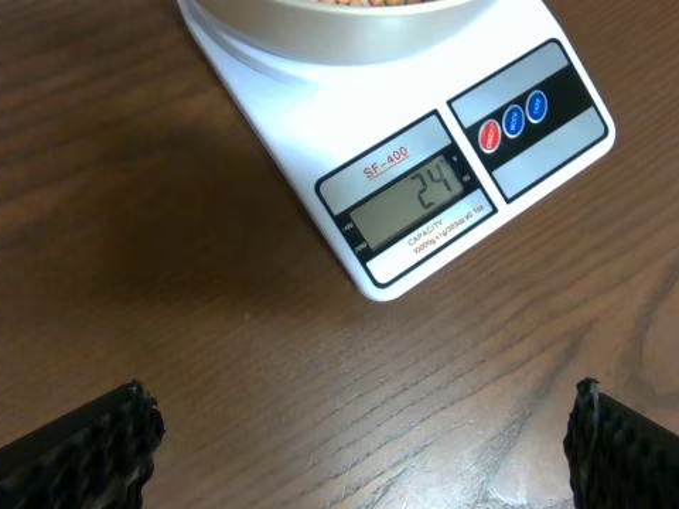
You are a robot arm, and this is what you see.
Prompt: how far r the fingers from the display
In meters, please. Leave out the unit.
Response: 0.125

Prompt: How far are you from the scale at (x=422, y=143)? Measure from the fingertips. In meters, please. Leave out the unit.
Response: 0.143

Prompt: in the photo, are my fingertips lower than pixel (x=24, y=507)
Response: no

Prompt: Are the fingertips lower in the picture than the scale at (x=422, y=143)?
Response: yes

